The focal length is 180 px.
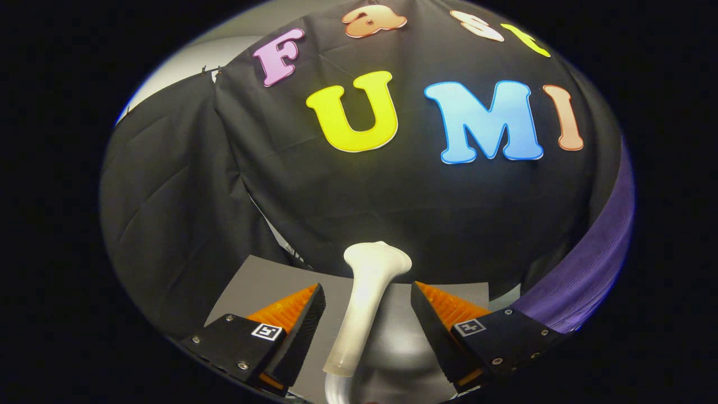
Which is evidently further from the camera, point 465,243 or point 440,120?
point 465,243

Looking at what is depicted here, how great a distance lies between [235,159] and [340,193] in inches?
22.17

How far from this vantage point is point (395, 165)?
597 mm

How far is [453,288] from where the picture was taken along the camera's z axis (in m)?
0.23

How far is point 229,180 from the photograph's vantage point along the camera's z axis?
680 mm

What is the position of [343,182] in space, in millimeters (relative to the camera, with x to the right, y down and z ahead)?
(-80, -116, 685)

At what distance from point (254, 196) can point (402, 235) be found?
0.71 meters

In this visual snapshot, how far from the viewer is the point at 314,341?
20.4 centimetres

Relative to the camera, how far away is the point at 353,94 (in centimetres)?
48.8

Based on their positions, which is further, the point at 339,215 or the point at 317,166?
the point at 339,215

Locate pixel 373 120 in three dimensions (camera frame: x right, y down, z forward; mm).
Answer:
(30, -329, 532)

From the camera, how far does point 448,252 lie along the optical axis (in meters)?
0.71

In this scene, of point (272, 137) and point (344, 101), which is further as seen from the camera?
point (272, 137)

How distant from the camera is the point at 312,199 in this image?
0.76 metres

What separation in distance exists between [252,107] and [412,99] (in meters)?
0.63

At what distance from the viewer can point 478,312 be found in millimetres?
82

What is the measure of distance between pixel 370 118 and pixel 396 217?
42.6 cm
